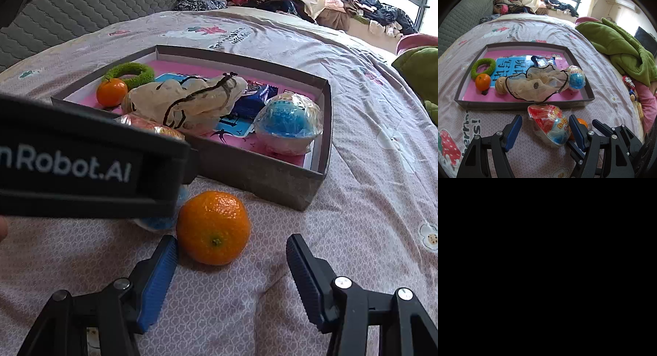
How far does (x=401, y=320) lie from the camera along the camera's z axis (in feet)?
0.142

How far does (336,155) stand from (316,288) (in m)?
0.164

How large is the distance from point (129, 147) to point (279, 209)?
0.129 m

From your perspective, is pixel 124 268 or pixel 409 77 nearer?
pixel 124 268

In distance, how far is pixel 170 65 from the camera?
13.41 inches

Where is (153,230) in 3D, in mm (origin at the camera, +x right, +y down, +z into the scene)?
(-39, 31, 127)

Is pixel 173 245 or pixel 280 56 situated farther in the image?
pixel 280 56

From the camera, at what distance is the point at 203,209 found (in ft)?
0.362

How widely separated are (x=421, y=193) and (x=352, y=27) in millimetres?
2726

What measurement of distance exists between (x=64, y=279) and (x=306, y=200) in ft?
0.559

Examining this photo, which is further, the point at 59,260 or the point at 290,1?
the point at 290,1

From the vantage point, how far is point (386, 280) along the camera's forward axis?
10.9cm

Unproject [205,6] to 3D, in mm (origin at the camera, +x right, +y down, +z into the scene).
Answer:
(-97, -1017, 1046)

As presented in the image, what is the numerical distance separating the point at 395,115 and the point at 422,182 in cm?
18.5

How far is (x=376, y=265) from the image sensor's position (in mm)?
118

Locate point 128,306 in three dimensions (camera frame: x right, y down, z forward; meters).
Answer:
(-0.033, 0.046, 0.067)

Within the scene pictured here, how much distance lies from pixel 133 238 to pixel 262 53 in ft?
1.466

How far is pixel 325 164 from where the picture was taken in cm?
14.5

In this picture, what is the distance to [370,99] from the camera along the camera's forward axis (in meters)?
0.320

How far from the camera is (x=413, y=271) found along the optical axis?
111 mm

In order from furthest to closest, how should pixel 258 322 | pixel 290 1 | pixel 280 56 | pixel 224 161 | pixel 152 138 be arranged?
pixel 290 1, pixel 280 56, pixel 224 161, pixel 258 322, pixel 152 138

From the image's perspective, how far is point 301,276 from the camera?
3.47 inches

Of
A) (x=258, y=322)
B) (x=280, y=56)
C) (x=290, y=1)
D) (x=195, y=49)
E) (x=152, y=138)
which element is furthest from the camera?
(x=290, y=1)
